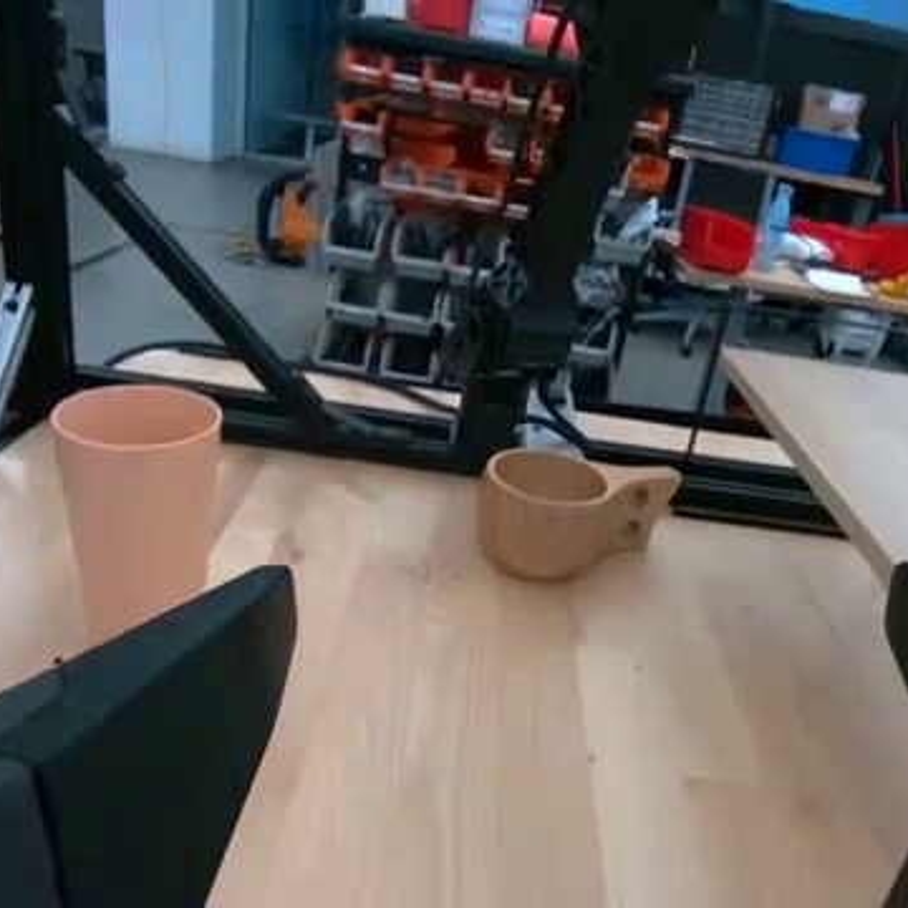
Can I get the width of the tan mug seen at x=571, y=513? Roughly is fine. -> Approx. 8 centimetres
